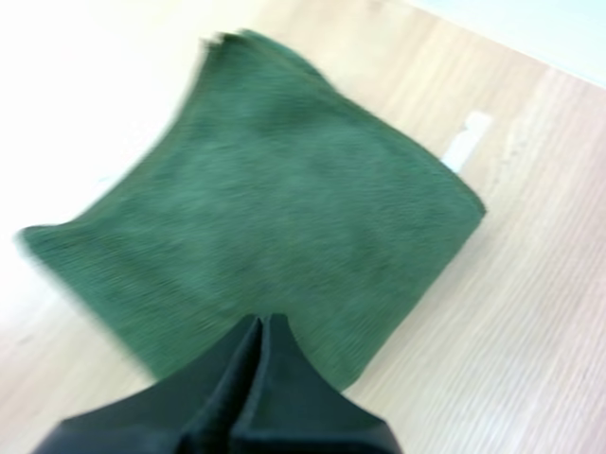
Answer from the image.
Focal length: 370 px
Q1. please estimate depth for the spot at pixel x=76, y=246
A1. approximately 198 millimeters

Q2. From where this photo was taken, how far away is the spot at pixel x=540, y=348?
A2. approximately 203 millimeters

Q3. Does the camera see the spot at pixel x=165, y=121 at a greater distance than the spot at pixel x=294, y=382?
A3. yep

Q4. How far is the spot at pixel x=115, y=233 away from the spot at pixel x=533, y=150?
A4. approximately 260 millimeters

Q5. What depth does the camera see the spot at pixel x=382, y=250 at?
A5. approximately 194 millimeters

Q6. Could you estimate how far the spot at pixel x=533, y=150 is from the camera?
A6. approximately 233 millimeters

